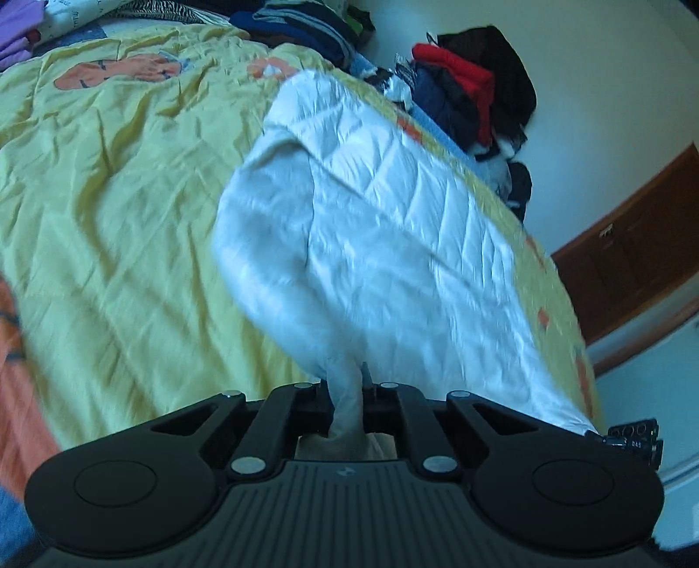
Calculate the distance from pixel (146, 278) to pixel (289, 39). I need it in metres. 0.679 m
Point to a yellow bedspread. (109, 226)
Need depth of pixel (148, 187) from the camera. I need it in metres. 0.206 m
